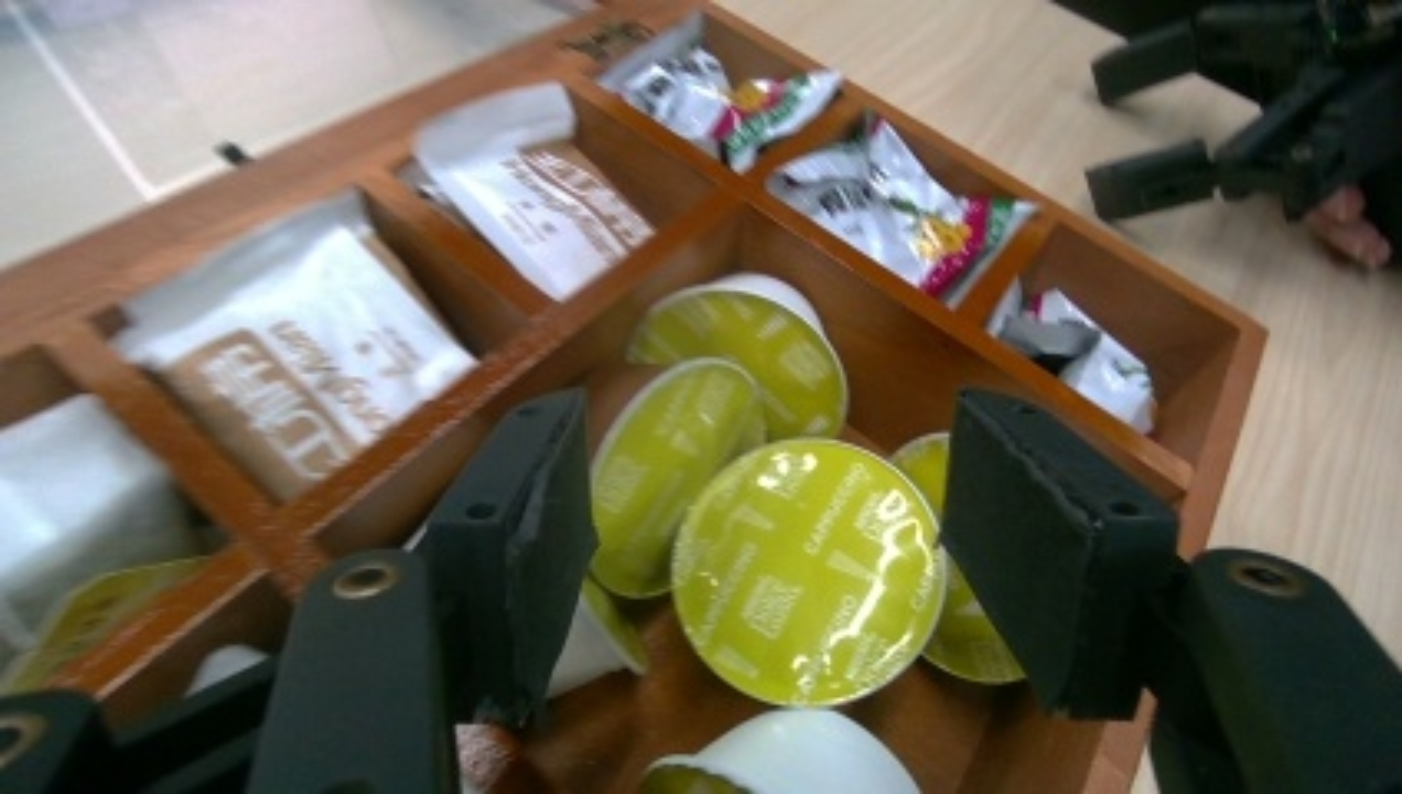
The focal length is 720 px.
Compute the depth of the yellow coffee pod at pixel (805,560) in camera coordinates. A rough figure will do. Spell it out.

One hundred forty-one millimetres

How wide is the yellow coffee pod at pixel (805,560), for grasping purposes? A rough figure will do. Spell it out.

Fifty-two millimetres

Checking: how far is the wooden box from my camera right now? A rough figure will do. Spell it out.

One hundred sixty-one millimetres

